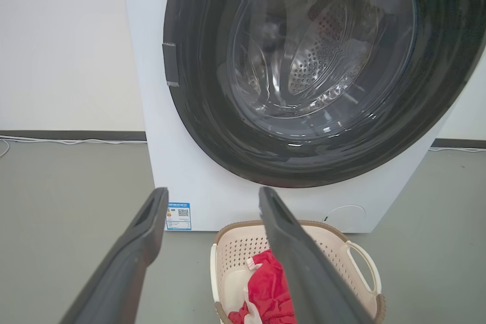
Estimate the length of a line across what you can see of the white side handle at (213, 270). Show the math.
Real size ≈ 10.2 cm
Edges: (212, 245), (215, 301)
Size in the image = √((215 − 212)² + (301 − 245)²) = 56 px
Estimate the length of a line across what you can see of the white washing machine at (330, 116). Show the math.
Real size ≈ 54.9 cm
Edges: (144, 116), (446, 116)
Size in the image = 446 − 144 = 302 px
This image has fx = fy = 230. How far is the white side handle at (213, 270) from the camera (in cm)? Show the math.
Distance from the camera = focal length × real size / size in the image = 230 × 10.2 / 56 = 41.9 cm
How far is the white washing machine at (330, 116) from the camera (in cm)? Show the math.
Distance from the camera = focal length × real size / size in the image = 230 × 54.9 / 302 = 41.8 cm
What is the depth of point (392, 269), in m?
0.58
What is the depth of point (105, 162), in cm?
96.3
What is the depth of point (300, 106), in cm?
47.0
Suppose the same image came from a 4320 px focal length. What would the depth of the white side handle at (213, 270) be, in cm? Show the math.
Distance from the camera = focal length × real size / size in the image = 4320 × 10.2 / 56 = 786.9 cm
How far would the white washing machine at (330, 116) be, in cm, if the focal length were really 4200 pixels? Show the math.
Distance from the camera = focal length × real size / size in the image = 4200 × 54.9 / 302 = 763.5 cm
